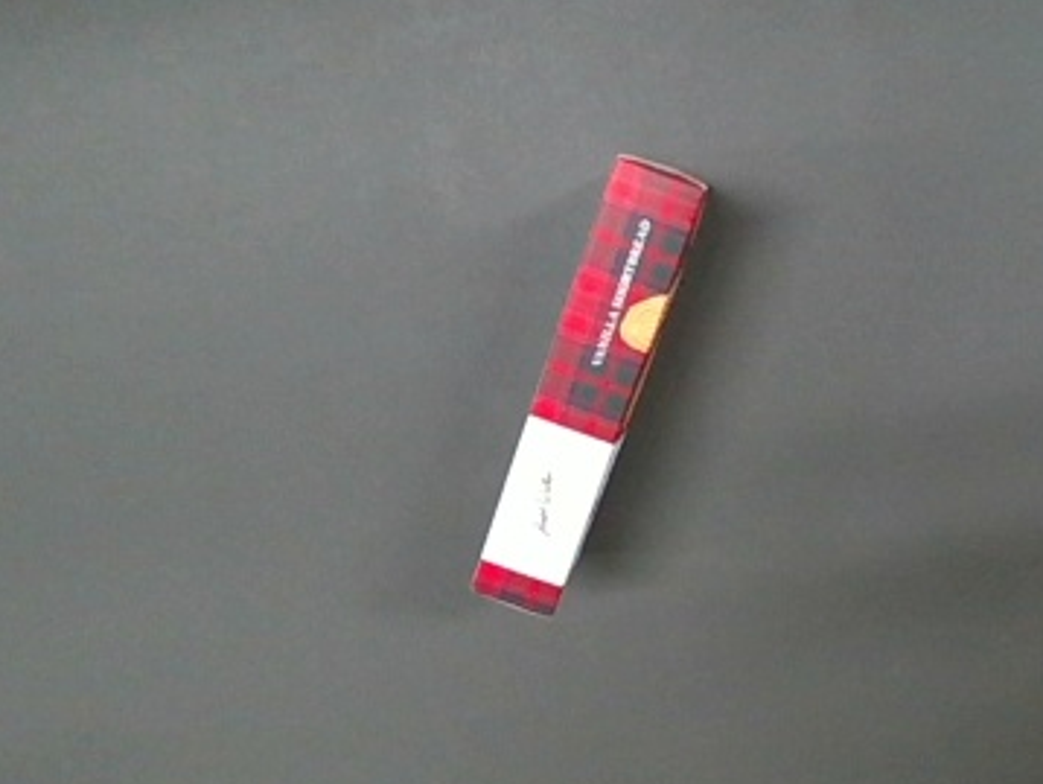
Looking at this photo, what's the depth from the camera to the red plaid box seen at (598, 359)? 50.4cm
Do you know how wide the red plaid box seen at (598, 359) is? 4.2cm
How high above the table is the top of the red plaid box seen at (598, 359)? 10.0cm
